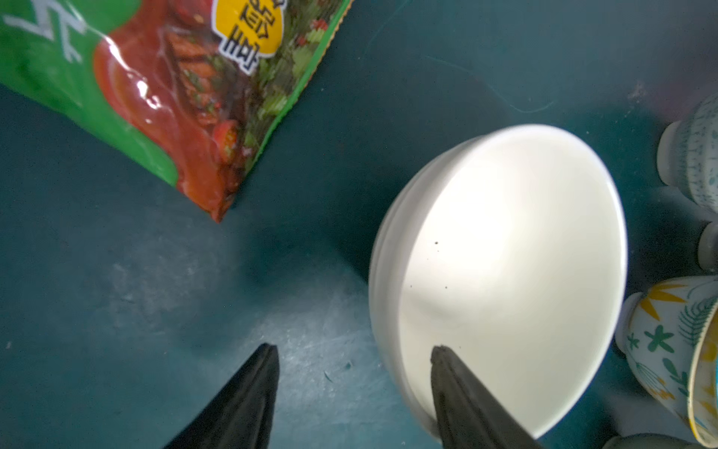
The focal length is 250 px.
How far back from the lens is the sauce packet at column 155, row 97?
7.5 centimeters or so.

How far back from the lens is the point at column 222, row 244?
11.3 centimeters or so.

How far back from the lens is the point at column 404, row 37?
13.0 centimeters or so.

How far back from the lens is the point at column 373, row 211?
13.4 centimeters or so.

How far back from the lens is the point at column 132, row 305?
10.5 centimeters or so.

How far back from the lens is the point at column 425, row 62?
13.5 centimeters or so.

